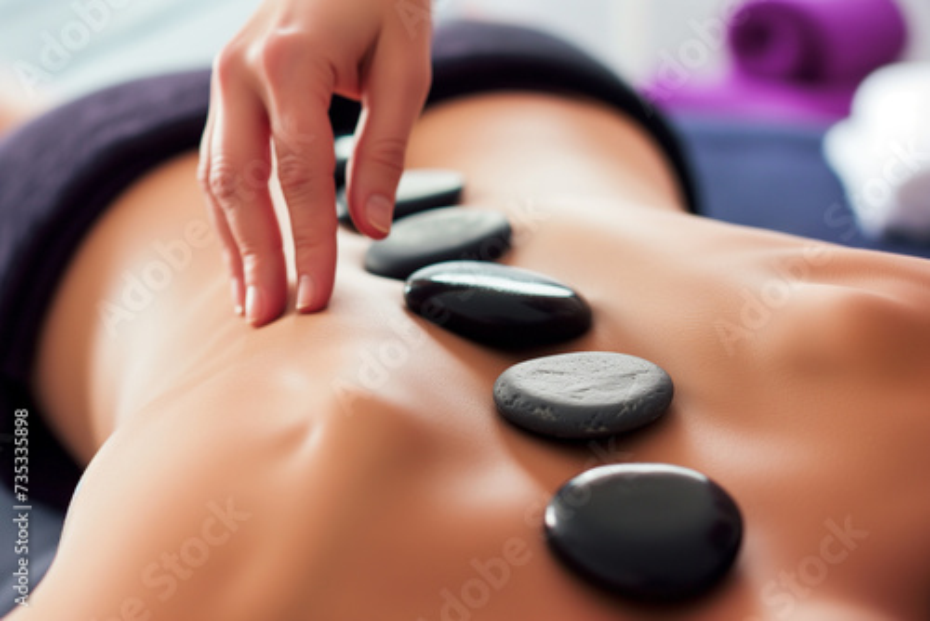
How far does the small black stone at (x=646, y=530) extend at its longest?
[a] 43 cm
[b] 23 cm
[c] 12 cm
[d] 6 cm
d
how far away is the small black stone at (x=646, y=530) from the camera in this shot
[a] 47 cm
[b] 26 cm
a
